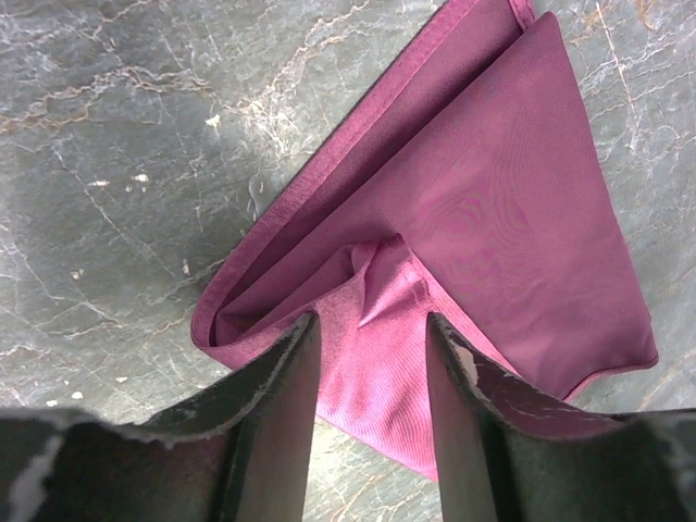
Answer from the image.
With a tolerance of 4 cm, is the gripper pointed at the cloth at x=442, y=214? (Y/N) Y
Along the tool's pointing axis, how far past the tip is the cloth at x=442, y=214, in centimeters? approx. 5.5 cm
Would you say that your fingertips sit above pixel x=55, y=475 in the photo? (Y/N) Y
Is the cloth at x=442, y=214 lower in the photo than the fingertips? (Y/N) N
